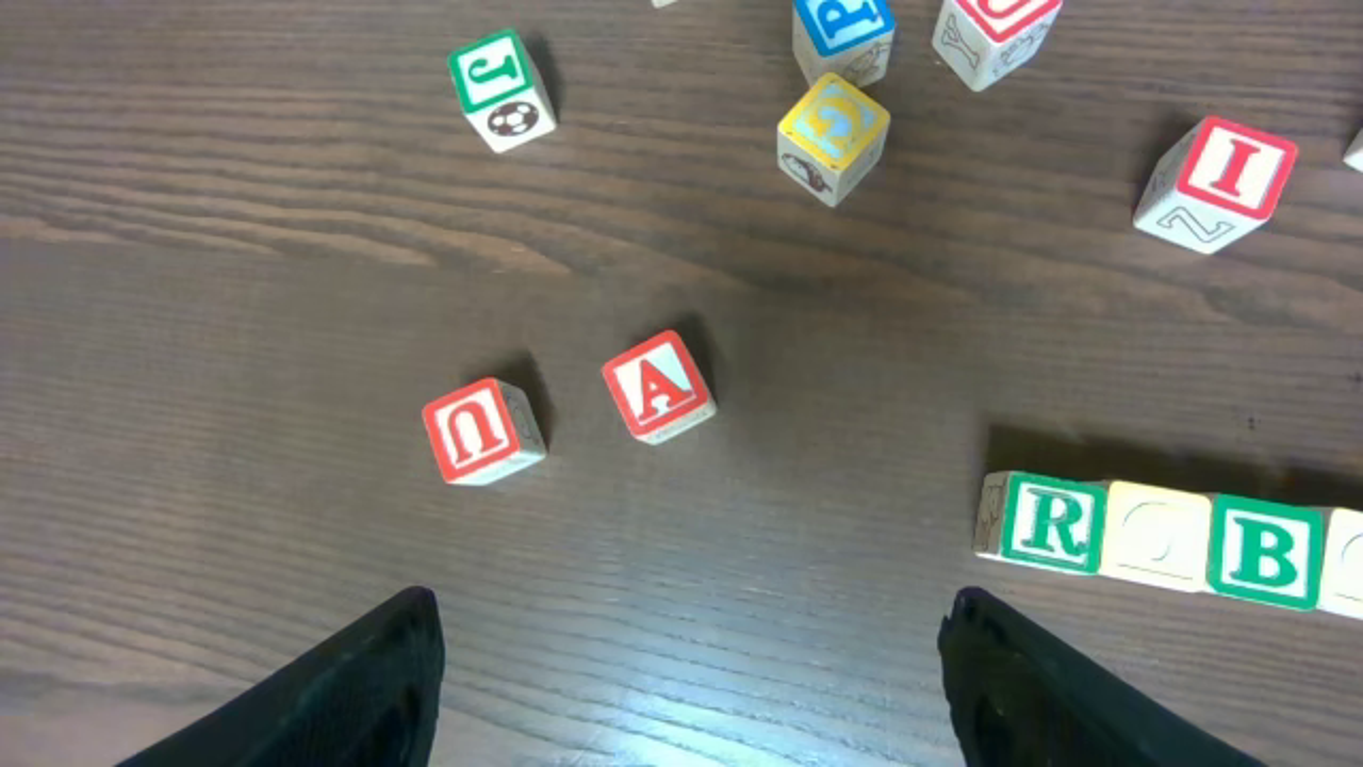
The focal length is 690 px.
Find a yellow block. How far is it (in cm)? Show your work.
Pixel: (835, 120)
Opposite edges: (810, 154), (860, 90)
Size in pixels = √((860 − 810)² + (154 − 90)²) = 81 px
Real size ≈ 3.0 cm
Distance from the camera = focal length × real size / size in pixels = 690 × 3.0 / 81 = 25.6 cm
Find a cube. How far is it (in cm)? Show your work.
Pixel: (499, 84)
Opposite edges: (463, 107), (540, 76)
Size in pixels = √((540 − 463)² + (107 − 76)²) = 83 px
Real size ≈ 3.3 cm
Distance from the camera = focal length × real size / size in pixels = 690 × 3.3 / 83 = 27.4 cm
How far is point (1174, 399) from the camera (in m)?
0.246
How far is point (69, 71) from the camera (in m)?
0.344
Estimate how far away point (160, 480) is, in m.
0.298
